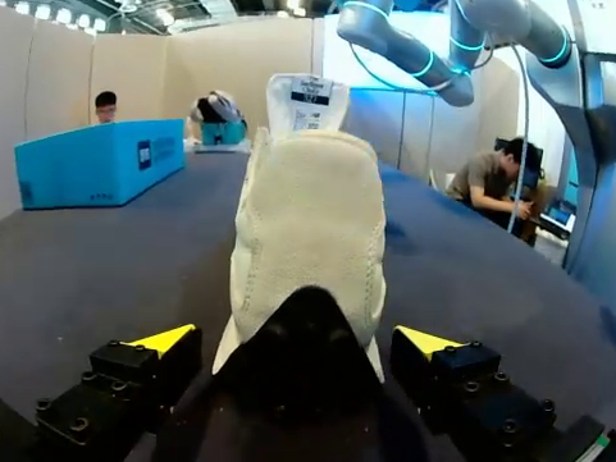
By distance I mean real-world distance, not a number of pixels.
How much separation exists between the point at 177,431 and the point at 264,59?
8.291 ft

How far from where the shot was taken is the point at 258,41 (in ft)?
6.41

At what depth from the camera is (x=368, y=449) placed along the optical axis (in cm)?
9.4

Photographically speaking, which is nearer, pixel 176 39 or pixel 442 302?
pixel 442 302

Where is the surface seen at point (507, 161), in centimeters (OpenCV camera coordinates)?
(122.8, -41.6, 128.9)

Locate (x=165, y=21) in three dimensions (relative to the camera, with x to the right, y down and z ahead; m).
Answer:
(-3.013, -4.541, 3.910)

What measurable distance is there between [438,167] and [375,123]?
2.134 ft

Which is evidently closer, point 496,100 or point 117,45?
point 117,45

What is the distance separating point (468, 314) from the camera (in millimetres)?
187

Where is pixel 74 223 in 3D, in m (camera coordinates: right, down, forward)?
(-0.351, -0.010, 0.297)

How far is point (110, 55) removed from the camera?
5.127 feet

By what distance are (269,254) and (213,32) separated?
2753 millimetres

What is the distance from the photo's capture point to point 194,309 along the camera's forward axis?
18.0cm

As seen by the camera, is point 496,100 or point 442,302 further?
point 496,100

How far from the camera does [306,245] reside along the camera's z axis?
0.307ft

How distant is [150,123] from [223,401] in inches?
20.66

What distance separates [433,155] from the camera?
6.725 ft

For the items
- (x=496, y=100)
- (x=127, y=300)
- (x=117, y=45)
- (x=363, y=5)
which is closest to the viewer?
(x=127, y=300)

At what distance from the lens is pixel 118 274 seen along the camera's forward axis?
204mm

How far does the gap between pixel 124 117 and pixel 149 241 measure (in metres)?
2.50

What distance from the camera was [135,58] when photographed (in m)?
1.77

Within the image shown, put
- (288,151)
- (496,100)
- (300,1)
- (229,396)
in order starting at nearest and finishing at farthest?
1. (288,151)
2. (229,396)
3. (496,100)
4. (300,1)

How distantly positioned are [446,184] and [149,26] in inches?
250.25
